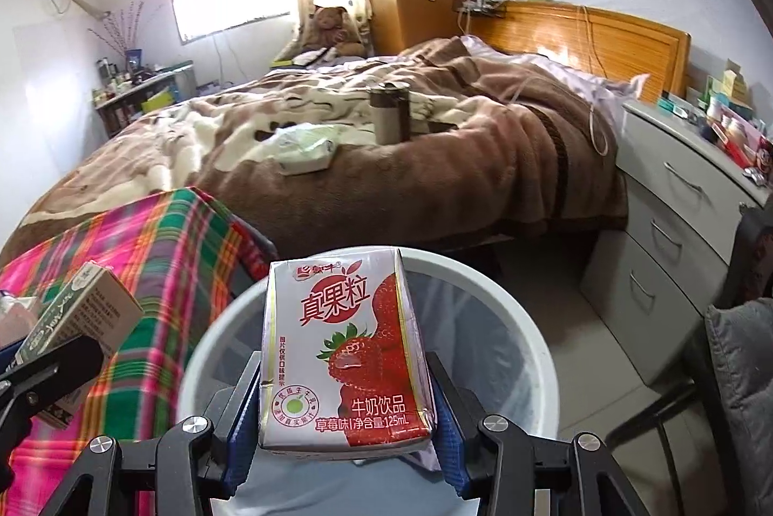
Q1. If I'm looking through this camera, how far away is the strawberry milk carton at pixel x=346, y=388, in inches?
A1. 3.8 in

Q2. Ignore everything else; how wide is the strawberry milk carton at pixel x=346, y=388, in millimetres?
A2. 51 mm

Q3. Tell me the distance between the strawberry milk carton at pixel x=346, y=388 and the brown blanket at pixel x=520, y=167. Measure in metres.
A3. 0.614 m

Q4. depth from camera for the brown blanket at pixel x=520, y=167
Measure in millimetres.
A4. 543 mm

